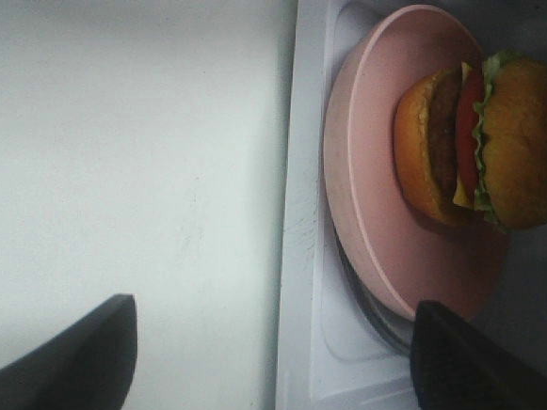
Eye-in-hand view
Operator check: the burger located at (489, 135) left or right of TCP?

right

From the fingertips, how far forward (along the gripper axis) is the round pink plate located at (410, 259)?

around 18.2 centimetres

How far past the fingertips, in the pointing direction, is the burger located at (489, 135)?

around 15.8 centimetres

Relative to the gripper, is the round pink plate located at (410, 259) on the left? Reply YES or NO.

NO

